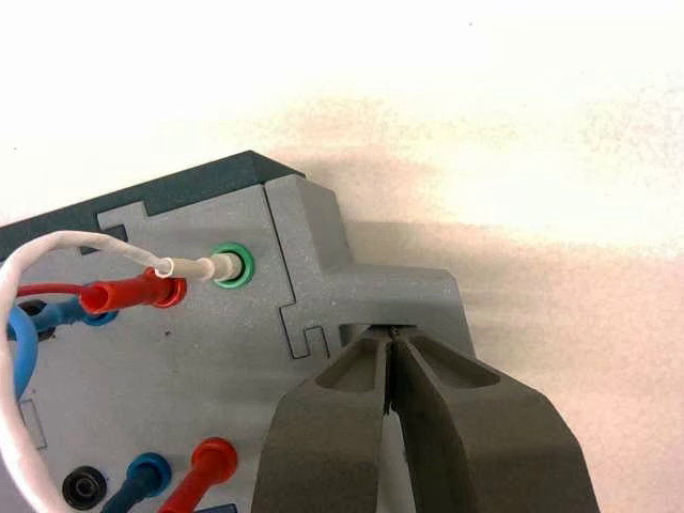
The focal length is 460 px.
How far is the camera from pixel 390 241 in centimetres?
20.8

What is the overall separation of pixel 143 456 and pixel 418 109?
0.562 ft

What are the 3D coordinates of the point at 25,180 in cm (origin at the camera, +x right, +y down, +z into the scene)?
(-16.0, -3.9, 23.5)

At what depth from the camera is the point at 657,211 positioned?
0.189m

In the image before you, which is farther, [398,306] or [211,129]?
[211,129]

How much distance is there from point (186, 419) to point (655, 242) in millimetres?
199

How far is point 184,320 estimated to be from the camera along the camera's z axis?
141 millimetres

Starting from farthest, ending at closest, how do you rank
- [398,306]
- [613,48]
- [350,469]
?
[613,48] → [398,306] → [350,469]

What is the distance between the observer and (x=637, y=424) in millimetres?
195

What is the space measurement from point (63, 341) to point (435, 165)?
158 mm

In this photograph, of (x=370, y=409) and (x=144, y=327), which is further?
(x=144, y=327)

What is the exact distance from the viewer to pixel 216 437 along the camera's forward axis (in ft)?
0.464

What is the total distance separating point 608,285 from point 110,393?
0.656 feet

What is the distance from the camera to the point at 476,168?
0.660ft

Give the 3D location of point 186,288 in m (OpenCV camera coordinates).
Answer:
(-0.047, 0.009, 0.139)

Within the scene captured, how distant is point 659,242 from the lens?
190 millimetres

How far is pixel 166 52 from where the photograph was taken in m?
0.215

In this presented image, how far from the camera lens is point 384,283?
12.8 centimetres

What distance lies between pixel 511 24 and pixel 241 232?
150mm

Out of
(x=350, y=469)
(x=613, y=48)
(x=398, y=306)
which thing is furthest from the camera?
(x=613, y=48)

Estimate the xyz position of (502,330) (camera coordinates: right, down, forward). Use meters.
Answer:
(0.073, 0.033, 0.202)

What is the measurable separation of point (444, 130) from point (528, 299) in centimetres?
8.5

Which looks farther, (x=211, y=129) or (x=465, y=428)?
(x=211, y=129)
